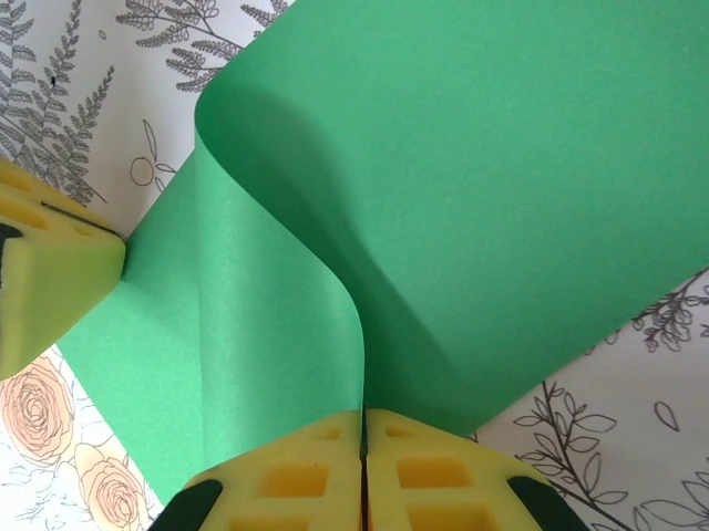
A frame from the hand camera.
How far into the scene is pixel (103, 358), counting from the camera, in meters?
0.127m.
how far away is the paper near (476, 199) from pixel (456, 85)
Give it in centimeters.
2.3cm.
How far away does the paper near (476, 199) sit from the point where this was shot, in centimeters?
8.5cm.
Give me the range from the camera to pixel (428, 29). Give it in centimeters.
8.6cm.
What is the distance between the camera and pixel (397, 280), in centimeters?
9.1cm.
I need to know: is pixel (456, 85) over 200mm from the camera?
No.
